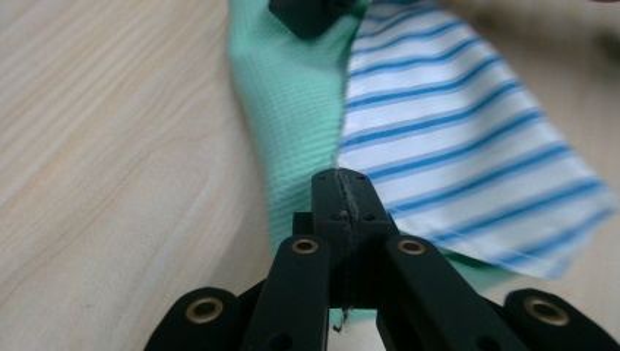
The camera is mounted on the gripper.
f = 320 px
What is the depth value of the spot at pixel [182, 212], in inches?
That's 5.0 inches.

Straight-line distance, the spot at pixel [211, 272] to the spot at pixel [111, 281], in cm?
I'd say 3.5 centimetres.

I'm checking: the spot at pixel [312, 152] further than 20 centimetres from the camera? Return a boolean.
False

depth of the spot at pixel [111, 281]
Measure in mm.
The depth is 113 millimetres.

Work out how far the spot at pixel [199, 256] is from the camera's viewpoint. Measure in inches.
I'd say 4.8 inches.

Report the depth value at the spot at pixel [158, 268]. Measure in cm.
It's roughly 11.7 centimetres from the lens.

